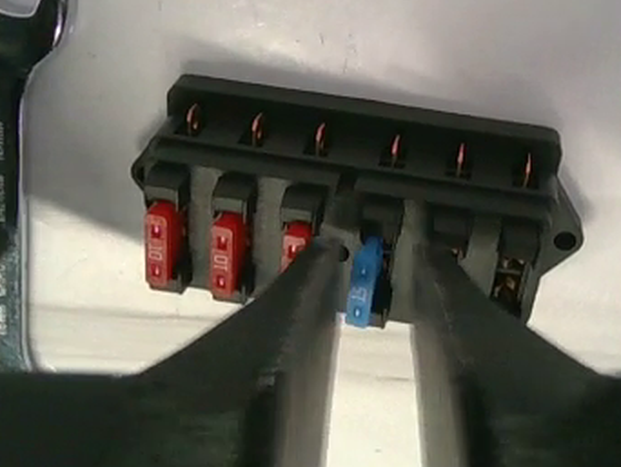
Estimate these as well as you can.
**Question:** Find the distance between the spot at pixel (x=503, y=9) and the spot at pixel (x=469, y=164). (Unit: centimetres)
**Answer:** 3.5 centimetres

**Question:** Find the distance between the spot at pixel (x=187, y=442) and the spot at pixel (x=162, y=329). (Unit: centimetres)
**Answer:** 17.9 centimetres

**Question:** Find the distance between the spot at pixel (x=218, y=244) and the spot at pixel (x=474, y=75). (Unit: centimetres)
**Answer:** 7.0 centimetres

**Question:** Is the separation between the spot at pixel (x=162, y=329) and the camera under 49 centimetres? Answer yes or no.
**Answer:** Yes

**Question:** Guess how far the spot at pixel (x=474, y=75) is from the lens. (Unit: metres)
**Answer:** 0.161 metres

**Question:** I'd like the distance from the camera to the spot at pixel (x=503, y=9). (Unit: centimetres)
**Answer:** 15.1 centimetres

